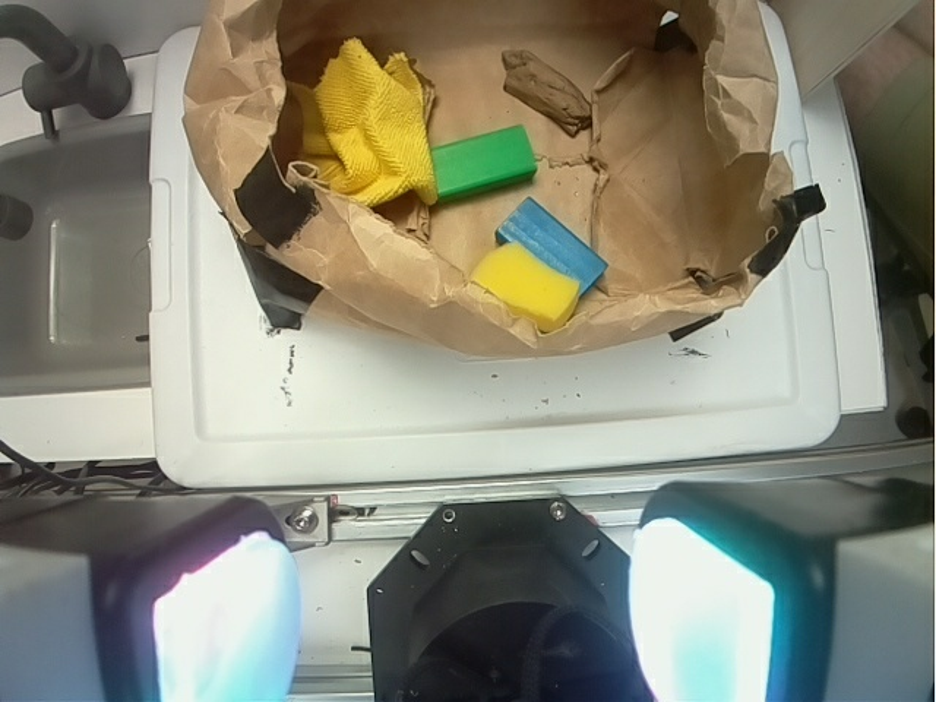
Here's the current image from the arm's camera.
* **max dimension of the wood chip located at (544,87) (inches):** 2.6
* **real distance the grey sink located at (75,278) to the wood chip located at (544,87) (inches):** 15.4
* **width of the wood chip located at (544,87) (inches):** 1.0
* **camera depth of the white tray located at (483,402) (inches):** 11.2
